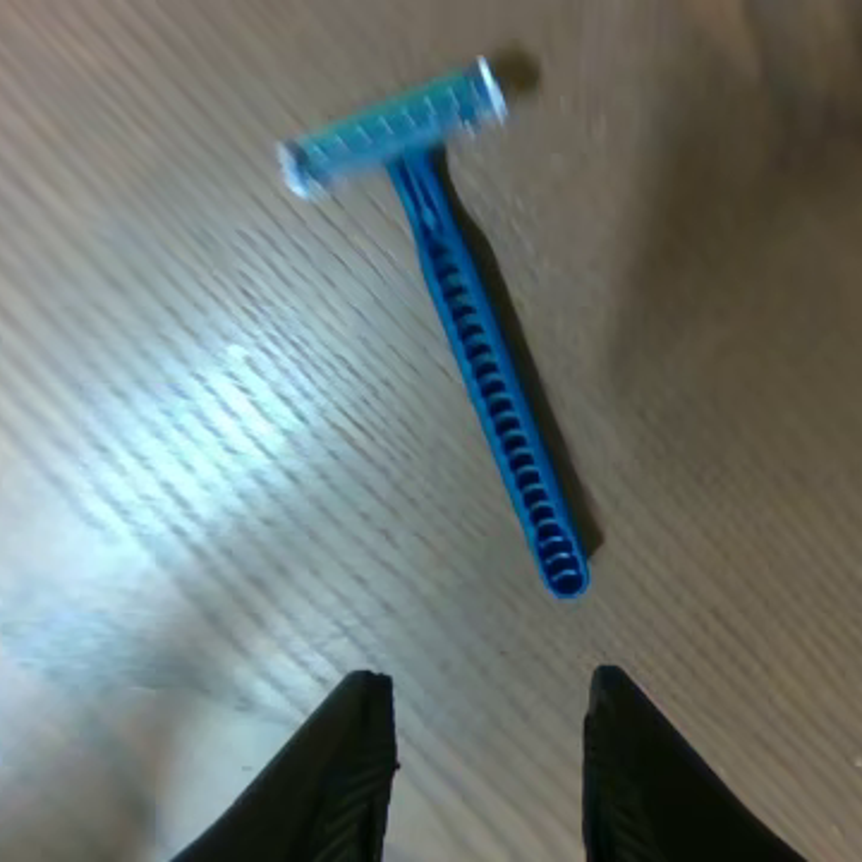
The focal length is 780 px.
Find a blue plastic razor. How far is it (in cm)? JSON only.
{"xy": [391, 140], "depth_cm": 15.4}
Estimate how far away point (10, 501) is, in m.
0.19
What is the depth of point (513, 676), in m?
0.20
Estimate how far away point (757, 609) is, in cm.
19.1
